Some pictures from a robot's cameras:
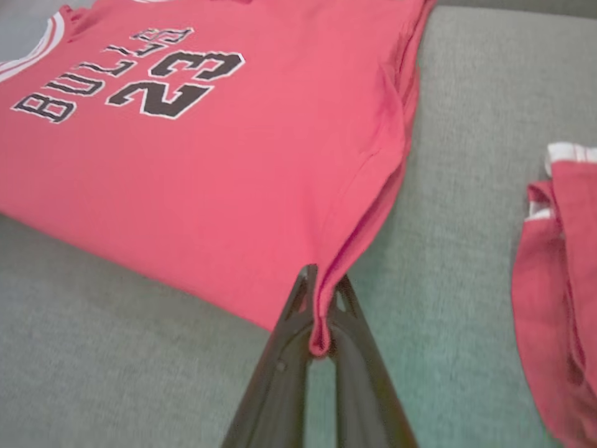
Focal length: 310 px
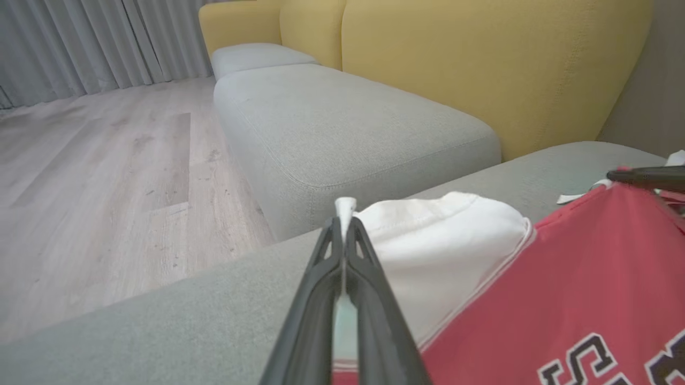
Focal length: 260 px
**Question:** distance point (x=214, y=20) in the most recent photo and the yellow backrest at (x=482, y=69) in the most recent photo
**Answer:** The distance is about 227.6cm.

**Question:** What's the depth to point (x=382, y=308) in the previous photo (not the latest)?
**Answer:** 15.1cm, roughly.

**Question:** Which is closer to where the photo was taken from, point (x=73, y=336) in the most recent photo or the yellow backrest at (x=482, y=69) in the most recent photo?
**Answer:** Looks like point (x=73, y=336) in the most recent photo.

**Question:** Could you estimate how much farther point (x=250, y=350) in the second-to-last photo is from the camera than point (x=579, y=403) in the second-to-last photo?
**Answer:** That's about 5.2cm.

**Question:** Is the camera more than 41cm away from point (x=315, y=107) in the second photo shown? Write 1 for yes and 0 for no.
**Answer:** 1

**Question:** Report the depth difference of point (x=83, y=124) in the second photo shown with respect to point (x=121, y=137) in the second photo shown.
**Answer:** by 23.1cm

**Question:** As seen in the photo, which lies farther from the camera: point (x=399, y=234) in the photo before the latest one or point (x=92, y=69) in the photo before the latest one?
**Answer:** Point (x=92, y=69) in the photo before the latest one, it's more distant.

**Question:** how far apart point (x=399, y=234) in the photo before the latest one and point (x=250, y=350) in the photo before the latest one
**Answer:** Estimated: 10.1cm.

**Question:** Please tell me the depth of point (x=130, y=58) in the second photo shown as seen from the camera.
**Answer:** Estimated at 249.8cm.

